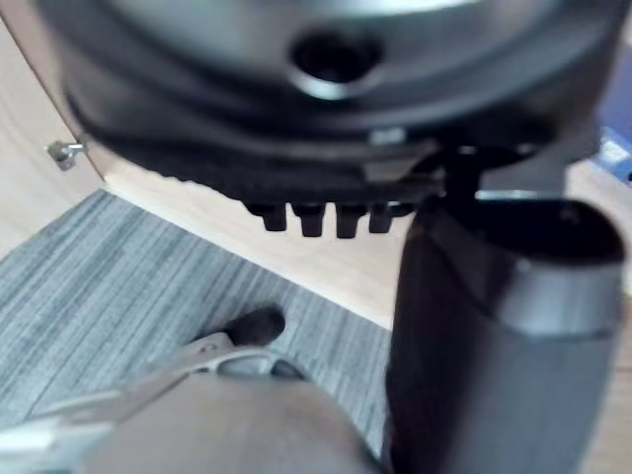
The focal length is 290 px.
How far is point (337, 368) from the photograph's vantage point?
581mm

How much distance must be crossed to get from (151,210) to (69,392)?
1.033 ft

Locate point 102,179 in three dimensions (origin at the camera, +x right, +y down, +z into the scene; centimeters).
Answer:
(-39.4, -13.4, 50.9)

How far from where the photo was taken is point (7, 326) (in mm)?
436

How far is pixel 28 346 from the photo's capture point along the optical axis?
17.23 inches

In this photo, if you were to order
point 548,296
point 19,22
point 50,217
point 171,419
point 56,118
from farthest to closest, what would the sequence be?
point 50,217
point 56,118
point 19,22
point 171,419
point 548,296

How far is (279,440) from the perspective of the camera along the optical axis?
0.339 ft

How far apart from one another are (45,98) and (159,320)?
1.128ft

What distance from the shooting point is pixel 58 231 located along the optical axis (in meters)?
0.497

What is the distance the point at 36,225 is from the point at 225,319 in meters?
0.323

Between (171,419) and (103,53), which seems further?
(171,419)

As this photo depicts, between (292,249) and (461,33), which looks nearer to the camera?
(461,33)

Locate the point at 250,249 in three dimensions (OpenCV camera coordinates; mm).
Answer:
(-154, -13, 570)

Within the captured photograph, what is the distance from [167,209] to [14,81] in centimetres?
26.7

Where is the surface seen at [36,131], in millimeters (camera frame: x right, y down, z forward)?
(-365, -155, 358)

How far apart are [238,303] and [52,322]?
10.98 inches

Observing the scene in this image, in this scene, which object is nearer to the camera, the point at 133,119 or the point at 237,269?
the point at 133,119

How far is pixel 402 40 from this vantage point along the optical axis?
3.7 cm

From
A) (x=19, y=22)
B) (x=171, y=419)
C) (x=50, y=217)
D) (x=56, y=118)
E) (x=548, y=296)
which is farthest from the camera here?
(x=50, y=217)

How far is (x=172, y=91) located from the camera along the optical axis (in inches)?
1.62

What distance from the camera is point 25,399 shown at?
16.43 inches

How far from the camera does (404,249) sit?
0.173 ft

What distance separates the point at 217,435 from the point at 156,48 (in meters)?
0.114
